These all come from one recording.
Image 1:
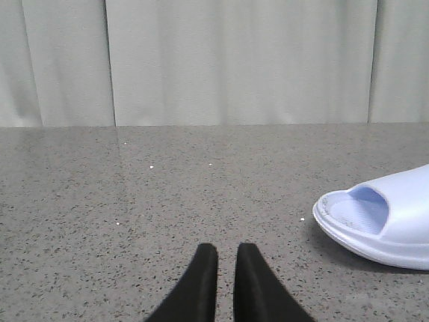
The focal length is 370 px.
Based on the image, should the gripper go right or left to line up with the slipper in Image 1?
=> right
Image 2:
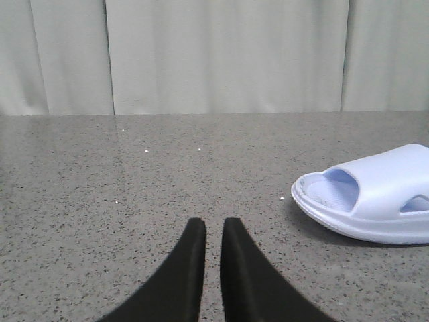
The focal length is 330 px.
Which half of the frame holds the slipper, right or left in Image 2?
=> right
